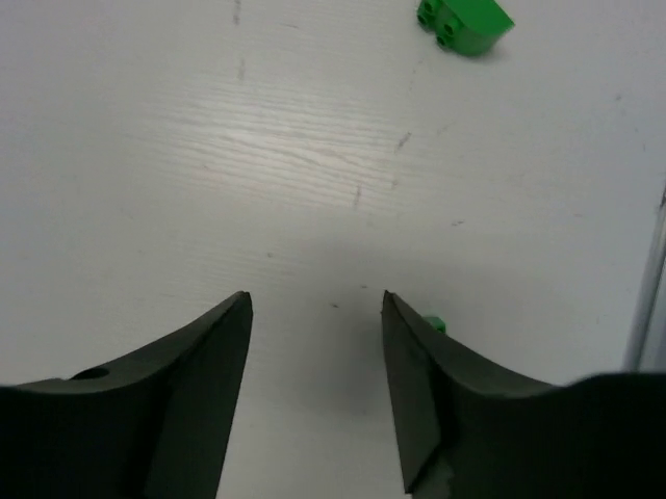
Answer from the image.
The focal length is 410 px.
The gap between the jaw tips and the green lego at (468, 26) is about 16.6 cm.
